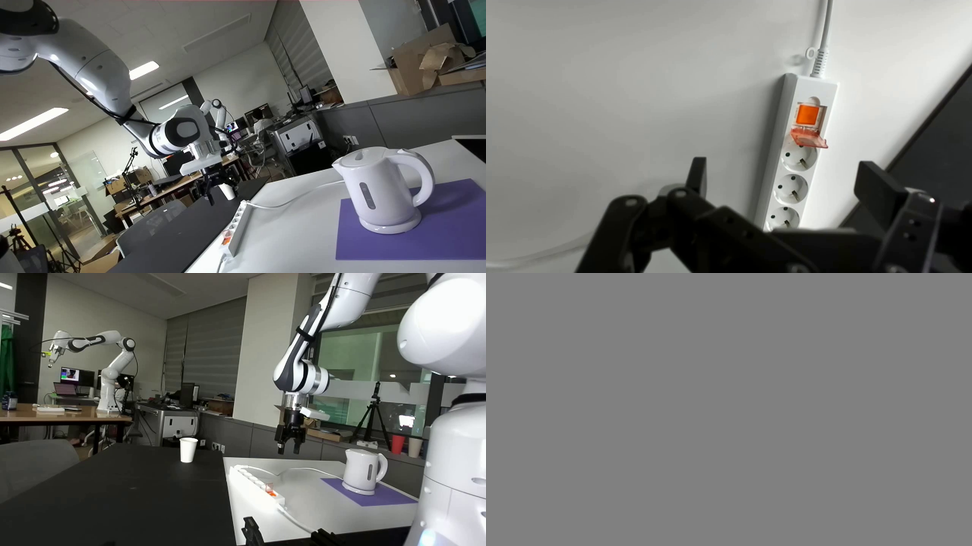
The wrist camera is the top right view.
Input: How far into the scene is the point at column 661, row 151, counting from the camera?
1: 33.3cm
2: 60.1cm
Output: 1
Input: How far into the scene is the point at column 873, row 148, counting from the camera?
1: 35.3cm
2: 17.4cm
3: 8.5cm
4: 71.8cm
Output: 1
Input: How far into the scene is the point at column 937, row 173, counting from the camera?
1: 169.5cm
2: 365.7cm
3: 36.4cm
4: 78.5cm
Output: 3
